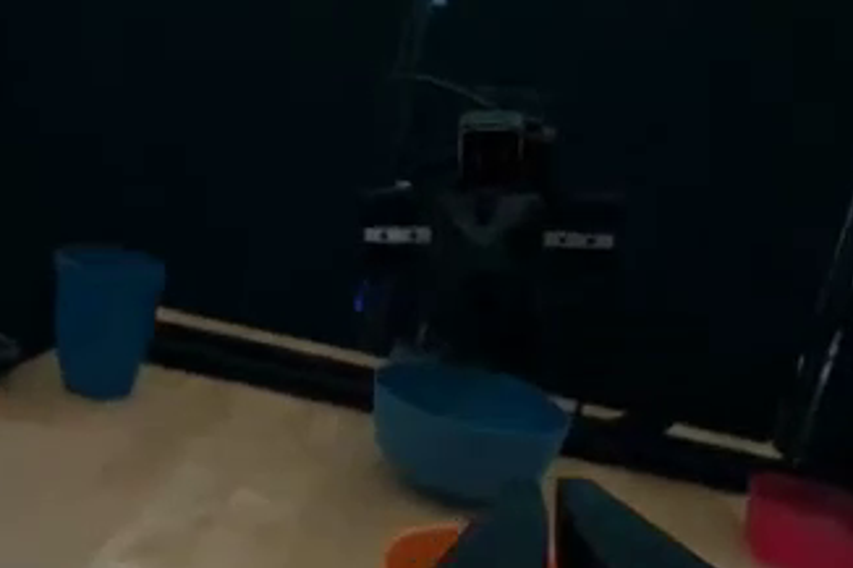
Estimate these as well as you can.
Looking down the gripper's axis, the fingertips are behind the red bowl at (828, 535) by 32 centimetres.
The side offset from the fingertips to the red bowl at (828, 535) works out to 19 centimetres right.
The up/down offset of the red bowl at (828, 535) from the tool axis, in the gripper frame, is 19 centimetres down.
